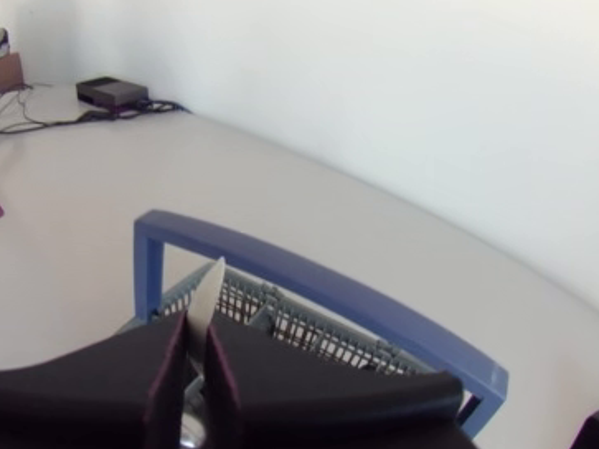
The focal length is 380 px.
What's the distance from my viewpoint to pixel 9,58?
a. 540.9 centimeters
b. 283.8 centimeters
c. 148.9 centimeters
c.

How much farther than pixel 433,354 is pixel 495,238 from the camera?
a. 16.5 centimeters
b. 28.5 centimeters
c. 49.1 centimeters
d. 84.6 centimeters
c.

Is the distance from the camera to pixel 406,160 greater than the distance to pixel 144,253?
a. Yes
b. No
a.

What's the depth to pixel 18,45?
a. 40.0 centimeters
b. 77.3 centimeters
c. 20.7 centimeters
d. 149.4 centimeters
d.

